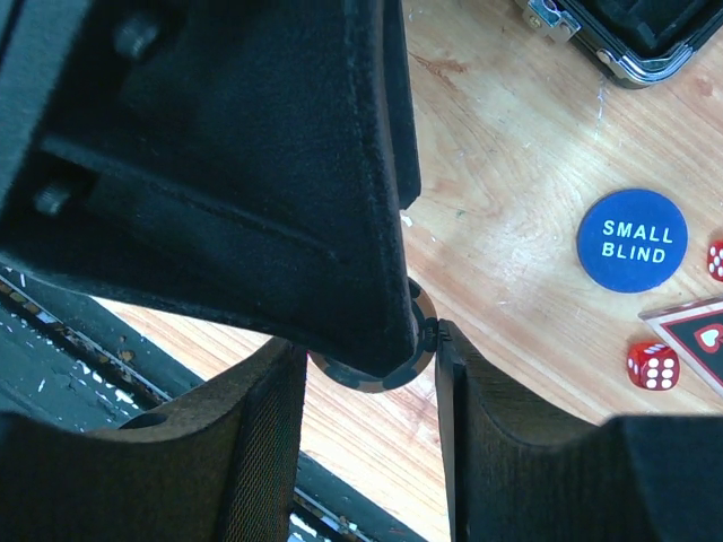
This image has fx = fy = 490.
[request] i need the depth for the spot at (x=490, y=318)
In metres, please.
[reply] 0.235
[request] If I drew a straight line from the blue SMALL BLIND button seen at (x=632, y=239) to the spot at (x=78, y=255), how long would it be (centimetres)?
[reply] 21.4
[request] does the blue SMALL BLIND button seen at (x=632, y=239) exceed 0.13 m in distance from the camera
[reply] Yes
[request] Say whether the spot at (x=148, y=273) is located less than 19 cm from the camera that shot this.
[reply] Yes
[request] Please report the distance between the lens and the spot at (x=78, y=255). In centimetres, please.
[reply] 7.8
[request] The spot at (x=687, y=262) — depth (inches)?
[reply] 8.4
